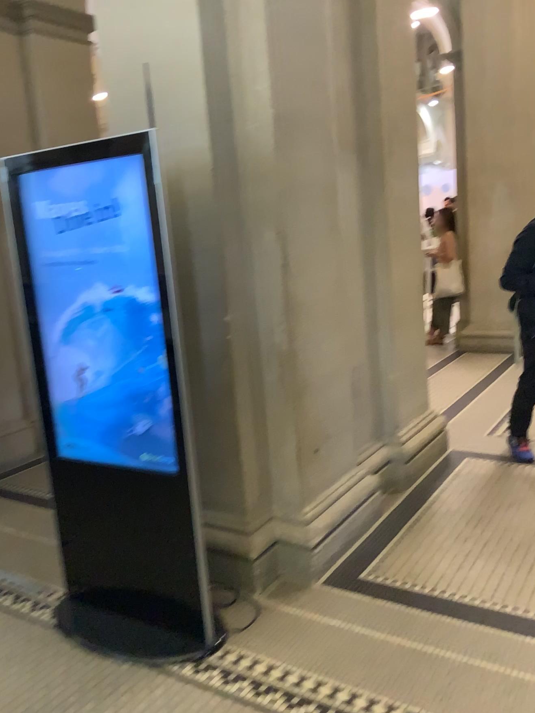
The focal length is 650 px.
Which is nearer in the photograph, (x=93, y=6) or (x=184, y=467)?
(x=184, y=467)

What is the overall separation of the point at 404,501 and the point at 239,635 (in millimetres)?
1322

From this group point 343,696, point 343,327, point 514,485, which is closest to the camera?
point 343,696

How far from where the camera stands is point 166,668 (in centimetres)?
228

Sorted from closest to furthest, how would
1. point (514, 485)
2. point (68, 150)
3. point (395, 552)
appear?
point (68, 150) < point (395, 552) < point (514, 485)

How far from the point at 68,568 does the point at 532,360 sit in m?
2.53

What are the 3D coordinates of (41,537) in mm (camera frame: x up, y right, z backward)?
(-951, -1186, -3440)

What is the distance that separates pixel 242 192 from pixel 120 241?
2.06 feet

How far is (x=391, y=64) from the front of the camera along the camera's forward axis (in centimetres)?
348

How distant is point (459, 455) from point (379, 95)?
2.18m

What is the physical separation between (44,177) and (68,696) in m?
1.80

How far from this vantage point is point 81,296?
2380mm

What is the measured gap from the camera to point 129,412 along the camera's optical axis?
7.81 ft

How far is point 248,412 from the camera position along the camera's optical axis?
9.03ft

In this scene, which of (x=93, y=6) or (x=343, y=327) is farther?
(x=343, y=327)

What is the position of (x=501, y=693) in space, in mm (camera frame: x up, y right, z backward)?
(-1054, 734, -2041)

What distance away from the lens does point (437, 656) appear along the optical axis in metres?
2.23

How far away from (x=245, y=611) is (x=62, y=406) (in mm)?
1083

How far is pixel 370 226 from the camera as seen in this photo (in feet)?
11.4

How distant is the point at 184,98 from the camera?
2.49m

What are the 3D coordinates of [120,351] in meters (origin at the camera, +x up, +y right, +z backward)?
(0.02, -0.53, -2.34)

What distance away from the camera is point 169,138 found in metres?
2.54

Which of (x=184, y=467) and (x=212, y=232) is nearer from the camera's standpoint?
(x=184, y=467)
